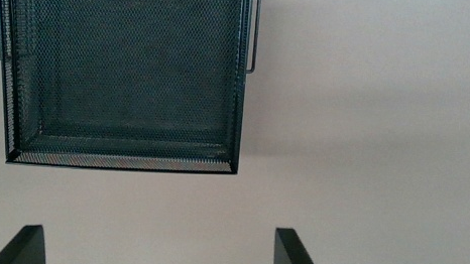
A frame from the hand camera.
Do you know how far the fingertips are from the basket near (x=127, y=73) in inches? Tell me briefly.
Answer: Distance is 15.0 inches.
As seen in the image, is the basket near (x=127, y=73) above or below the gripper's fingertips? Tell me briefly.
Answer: The basket near (x=127, y=73) appears above the gripper's fingertips in the image.
